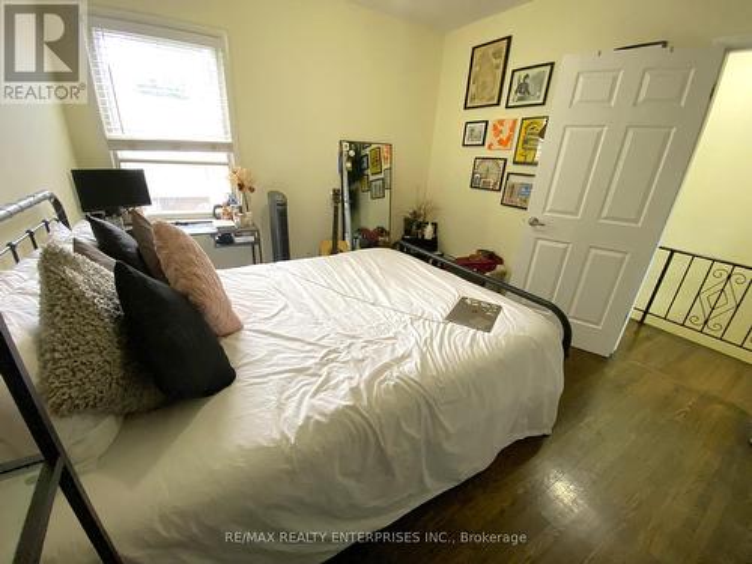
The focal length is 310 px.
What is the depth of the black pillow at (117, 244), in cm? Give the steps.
Endpoints: (86, 215), (149, 272)
Physical size: about 32.5 cm
Apparent size = sqrt((149 - 86)^2 + (272 - 215)^2) = 85 px
Distance = focal length * physical size / apparent size = 310 * 32.5 / 85 = 118.5 cm
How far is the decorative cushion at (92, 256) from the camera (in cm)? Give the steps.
Endpoints: (72, 241), (115, 264)
Physical size: about 16.9 cm
Apparent size = sqrt((115 - 72)^2 + (264 - 241)^2) = 49 px
Distance = focal length * physical size / apparent size = 310 * 16.9 / 49 = 106.9 cm
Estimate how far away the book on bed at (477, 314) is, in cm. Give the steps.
Endpoints: (452, 307), (496, 320)
Physical size: about 23.2 cm
Apparent size = sqrt((496 - 452)^2 + (320 - 307)^2) = 46 px
Distance = focal length * physical size / apparent size = 310 * 23.2 / 46 = 156.3 cm
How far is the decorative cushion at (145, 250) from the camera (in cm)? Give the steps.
Endpoints: (136, 209), (155, 278)
Physical size: about 28.8 cm
Apparent size = sqrt((155 - 136)^2 + (278 - 209)^2) = 72 px
Distance = focal length * physical size / apparent size = 310 * 28.8 / 72 = 124.0 cm
